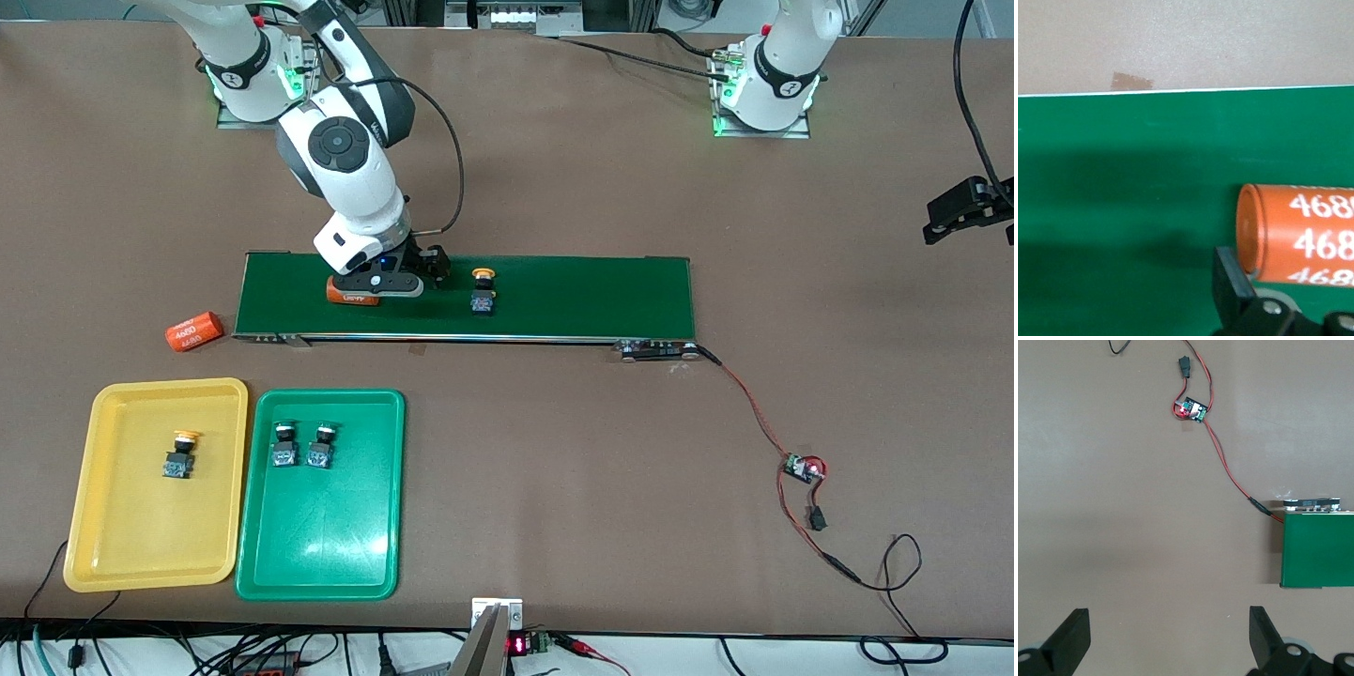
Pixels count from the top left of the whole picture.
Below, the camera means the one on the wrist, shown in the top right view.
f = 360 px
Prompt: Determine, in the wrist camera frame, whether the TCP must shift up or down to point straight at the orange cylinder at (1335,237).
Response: up

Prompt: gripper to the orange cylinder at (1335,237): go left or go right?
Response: right

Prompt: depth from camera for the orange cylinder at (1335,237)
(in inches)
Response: 6.0 inches

